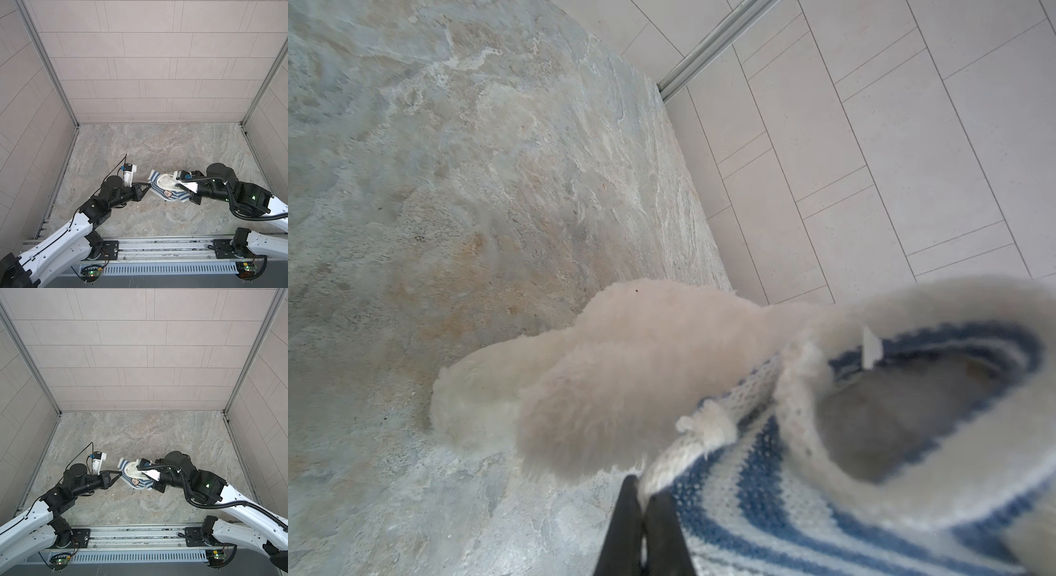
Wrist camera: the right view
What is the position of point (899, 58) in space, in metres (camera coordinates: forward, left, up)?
(0.623, -0.391, 0.371)

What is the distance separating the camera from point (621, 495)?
0.259ft

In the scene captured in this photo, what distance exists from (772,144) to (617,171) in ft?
1.31

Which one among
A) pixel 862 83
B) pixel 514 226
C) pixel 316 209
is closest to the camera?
pixel 316 209

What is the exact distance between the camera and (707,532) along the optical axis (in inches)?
3.40

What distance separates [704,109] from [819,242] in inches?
15.51

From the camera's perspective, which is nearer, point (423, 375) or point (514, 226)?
point (423, 375)

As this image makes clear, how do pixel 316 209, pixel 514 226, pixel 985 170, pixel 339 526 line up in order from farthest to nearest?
pixel 985 170 > pixel 514 226 > pixel 316 209 > pixel 339 526

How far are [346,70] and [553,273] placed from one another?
206mm

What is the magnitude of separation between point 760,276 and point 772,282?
0.03 metres

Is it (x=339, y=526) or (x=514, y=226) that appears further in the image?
(x=514, y=226)

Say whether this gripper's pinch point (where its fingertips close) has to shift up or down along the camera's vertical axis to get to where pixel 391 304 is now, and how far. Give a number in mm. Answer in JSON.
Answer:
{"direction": "up", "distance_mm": 46}

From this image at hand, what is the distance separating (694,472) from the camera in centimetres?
8.6

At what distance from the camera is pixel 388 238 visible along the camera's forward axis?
0.21 metres

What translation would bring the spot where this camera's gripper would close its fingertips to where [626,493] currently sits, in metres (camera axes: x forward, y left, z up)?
(-0.011, 0.002, 0.006)

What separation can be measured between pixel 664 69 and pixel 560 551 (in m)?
0.85

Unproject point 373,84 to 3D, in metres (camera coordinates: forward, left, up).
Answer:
(0.239, 0.234, 0.150)

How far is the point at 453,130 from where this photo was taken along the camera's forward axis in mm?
283

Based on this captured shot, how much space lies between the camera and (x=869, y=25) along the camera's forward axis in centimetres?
63.9

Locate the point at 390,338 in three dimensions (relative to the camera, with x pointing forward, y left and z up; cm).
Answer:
(19.0, 18.2, -3.1)

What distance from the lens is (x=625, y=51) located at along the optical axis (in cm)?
67.9

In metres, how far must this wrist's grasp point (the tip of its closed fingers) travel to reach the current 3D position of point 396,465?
0.18

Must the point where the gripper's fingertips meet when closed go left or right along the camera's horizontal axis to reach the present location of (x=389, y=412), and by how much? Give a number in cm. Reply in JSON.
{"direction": "left", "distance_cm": 16.2}

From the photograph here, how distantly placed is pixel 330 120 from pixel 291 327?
0.14m

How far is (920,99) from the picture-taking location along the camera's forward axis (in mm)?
615

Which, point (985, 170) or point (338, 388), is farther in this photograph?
point (985, 170)

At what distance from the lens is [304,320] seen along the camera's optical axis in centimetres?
16.1
